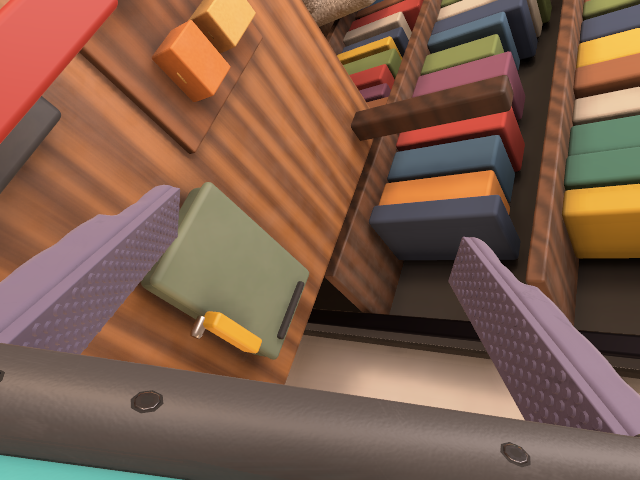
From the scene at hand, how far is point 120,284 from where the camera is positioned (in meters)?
0.147

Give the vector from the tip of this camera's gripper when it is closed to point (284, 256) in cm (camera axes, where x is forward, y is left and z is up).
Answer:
(50.4, 5.6, -2.8)

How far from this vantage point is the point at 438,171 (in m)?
1.002

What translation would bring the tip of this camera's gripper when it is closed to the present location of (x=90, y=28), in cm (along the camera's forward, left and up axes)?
(10.6, 16.0, 14.6)

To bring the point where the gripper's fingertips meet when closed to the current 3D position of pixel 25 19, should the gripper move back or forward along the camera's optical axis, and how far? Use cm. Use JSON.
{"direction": "forward", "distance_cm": 7.4}

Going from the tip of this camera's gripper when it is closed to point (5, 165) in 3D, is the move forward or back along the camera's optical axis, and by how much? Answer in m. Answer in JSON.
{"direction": "forward", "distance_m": 0.226}

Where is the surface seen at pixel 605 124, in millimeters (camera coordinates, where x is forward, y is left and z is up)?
(827, -524, 212)

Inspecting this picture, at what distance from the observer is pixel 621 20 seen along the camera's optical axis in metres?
0.949

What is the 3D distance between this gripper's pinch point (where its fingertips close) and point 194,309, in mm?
418

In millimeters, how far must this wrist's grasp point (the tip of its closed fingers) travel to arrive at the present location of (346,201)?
748

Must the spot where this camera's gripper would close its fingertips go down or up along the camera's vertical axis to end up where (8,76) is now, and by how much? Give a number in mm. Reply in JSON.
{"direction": "up", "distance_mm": 98}

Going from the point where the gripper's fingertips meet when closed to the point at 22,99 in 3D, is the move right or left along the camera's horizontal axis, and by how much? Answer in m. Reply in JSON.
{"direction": "left", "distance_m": 0.184}

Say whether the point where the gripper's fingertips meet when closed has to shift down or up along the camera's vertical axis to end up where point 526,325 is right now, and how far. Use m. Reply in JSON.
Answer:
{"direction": "down", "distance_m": 0.028}

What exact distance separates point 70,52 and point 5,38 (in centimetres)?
3.8

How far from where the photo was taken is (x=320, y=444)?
0.220ft

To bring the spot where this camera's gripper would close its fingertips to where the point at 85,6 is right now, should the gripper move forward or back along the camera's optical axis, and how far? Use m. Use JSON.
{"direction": "forward", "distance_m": 0.103}

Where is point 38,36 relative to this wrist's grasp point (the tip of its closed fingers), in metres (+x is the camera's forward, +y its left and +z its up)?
(0.080, 0.180, 0.128)

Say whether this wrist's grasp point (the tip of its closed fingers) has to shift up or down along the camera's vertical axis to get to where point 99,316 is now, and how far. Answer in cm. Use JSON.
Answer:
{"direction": "down", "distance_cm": 2.4}

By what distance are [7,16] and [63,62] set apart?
0.121ft

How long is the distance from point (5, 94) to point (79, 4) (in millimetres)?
85
